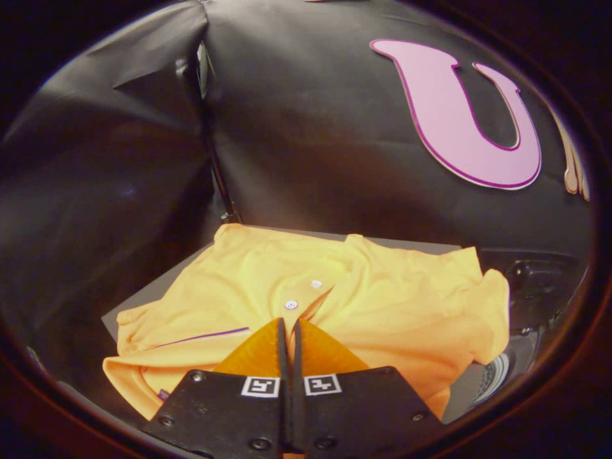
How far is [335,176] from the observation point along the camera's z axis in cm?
30.6

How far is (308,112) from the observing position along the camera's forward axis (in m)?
0.264

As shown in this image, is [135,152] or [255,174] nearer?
[135,152]

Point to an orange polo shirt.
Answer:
(389, 299)

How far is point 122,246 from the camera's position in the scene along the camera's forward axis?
226 mm

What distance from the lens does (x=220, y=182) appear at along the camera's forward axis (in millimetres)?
366

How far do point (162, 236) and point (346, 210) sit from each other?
0.306m

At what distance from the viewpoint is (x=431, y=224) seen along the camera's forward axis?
0.283m

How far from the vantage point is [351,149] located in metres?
0.275

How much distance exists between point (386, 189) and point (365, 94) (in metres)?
0.164

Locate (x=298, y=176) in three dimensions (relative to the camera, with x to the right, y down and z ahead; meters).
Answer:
(-0.012, -0.097, 0.327)

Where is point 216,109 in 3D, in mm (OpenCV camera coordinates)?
(-159, -256, 298)

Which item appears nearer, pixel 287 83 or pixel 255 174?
pixel 287 83

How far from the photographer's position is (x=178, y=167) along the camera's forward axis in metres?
0.296

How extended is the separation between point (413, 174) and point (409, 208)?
59 mm

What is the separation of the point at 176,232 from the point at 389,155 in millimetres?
363

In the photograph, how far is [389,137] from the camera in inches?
9.73

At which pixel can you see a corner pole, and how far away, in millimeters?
(217, 172), 358 millimeters
